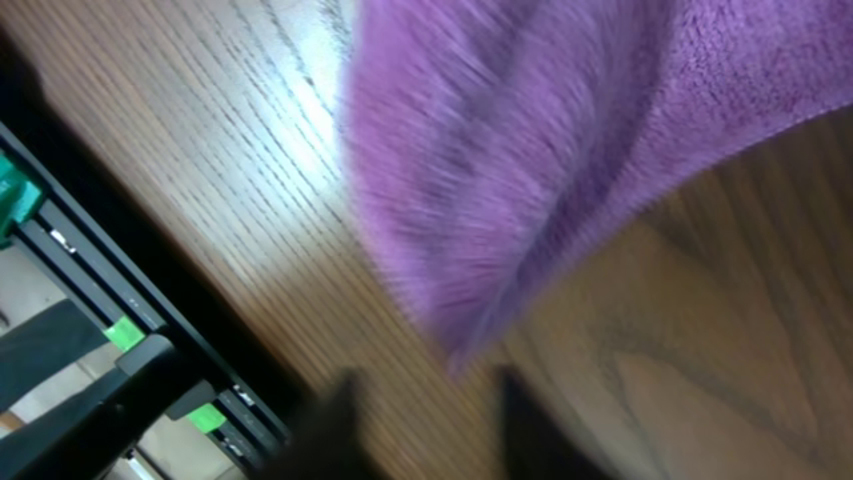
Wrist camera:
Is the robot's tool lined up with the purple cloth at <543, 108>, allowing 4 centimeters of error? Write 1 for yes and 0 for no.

0

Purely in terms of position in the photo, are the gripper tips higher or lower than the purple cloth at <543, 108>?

lower

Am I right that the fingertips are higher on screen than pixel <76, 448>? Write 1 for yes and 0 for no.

1

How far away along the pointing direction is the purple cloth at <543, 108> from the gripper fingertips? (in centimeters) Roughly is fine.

8 centimeters

